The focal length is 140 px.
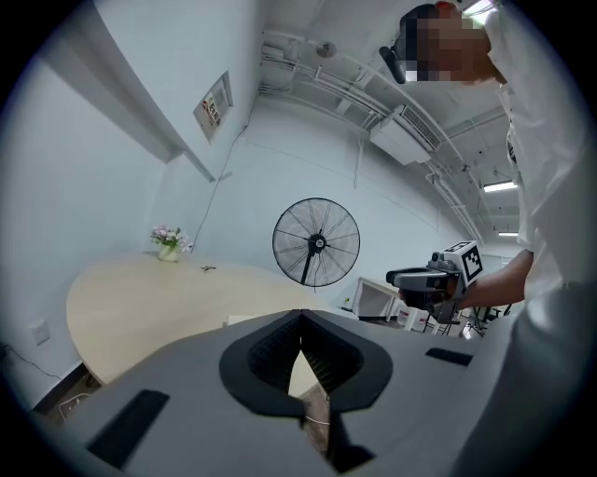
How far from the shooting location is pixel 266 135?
5.868 ft

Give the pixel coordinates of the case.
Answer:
[237,319]

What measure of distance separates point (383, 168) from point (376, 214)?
0.961m

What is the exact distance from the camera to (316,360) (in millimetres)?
79

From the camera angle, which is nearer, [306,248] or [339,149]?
[306,248]

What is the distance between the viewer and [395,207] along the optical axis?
2341 millimetres

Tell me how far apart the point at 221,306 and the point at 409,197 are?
346.0 centimetres

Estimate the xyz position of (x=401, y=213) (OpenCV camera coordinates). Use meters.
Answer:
(2.012, -0.495, 2.382)

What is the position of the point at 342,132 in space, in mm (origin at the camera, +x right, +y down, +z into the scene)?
(764, -1854, 2049)

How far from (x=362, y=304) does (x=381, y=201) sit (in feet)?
5.966

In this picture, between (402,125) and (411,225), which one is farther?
(411,225)

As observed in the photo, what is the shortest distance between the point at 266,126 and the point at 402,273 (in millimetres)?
2467

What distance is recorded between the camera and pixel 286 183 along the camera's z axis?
1.881 meters

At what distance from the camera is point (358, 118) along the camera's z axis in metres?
1.990

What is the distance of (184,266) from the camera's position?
59.2 cm

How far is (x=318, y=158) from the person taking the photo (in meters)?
1.975

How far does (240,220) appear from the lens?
69.08 inches

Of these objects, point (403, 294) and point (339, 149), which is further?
point (339, 149)
